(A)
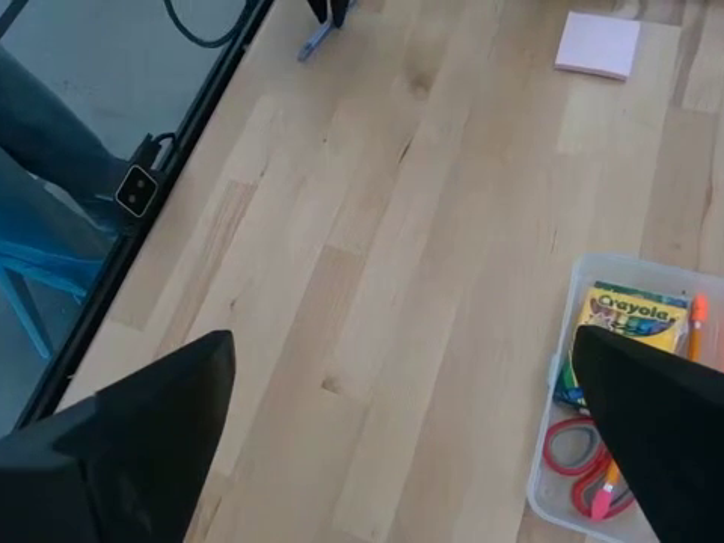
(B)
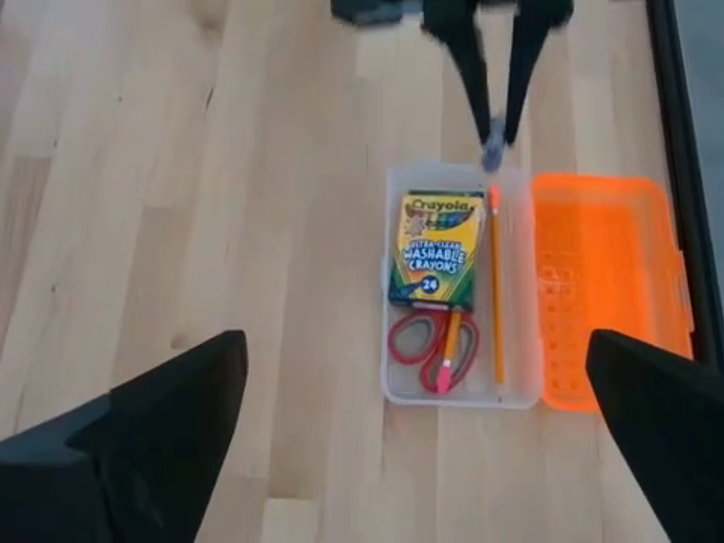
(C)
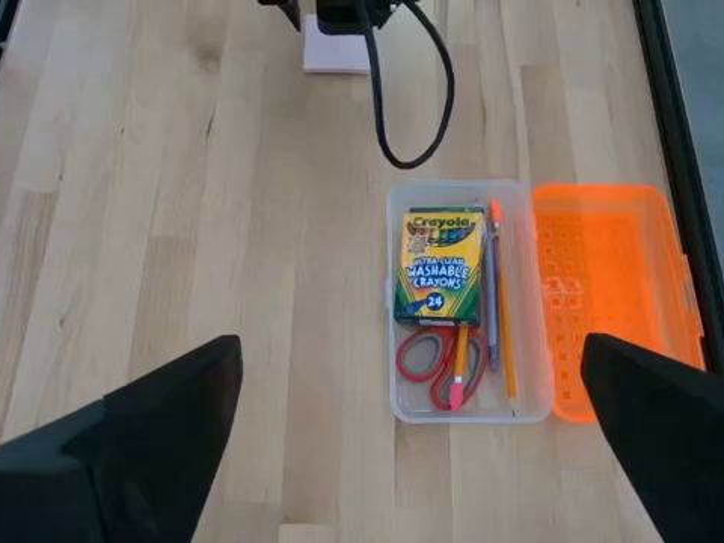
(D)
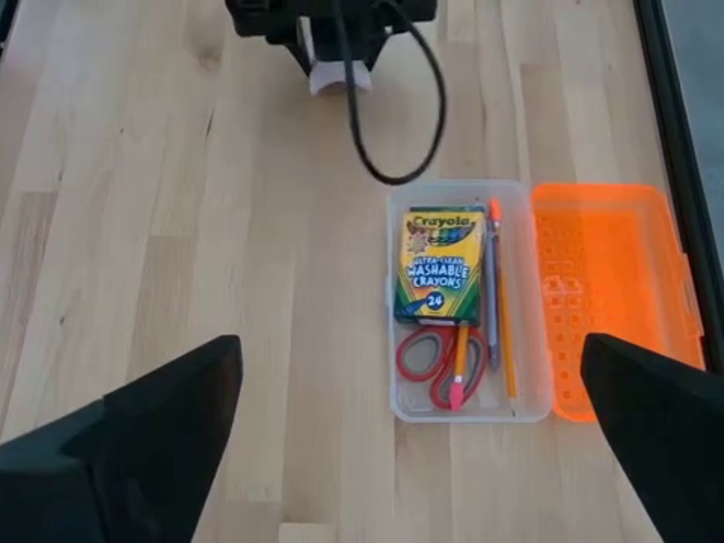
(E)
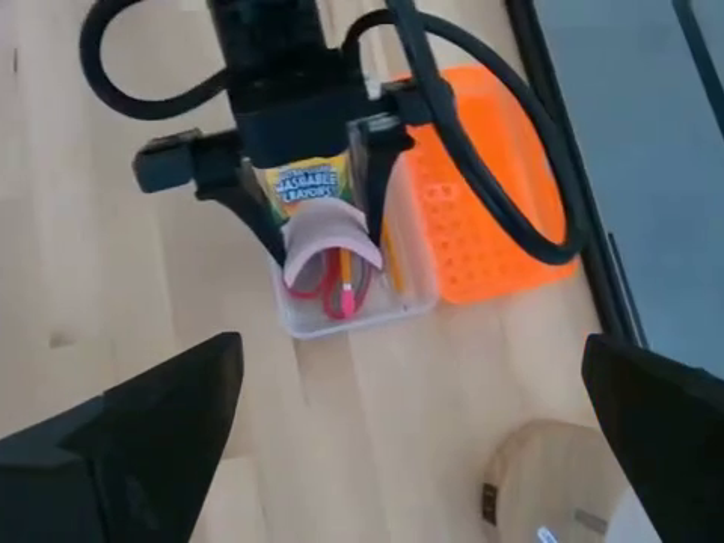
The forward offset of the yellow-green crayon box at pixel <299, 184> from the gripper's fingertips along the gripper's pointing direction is 12.1 inches.
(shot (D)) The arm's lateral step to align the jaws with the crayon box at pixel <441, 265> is 2.2 inches right.
